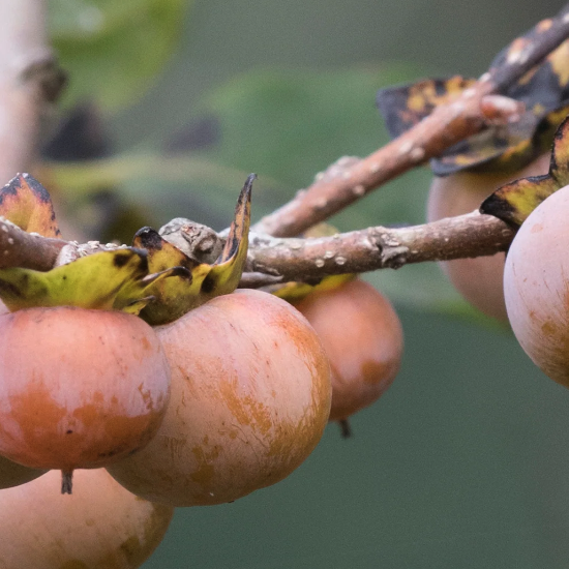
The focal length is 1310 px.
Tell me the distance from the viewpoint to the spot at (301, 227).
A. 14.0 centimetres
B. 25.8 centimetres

B

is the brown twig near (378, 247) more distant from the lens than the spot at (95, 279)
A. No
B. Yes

B

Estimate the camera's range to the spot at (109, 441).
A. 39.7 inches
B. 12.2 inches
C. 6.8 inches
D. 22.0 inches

C

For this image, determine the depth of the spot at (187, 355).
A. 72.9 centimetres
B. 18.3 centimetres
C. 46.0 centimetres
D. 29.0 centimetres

B

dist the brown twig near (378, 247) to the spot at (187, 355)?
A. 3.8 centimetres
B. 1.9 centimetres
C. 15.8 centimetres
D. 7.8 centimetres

A

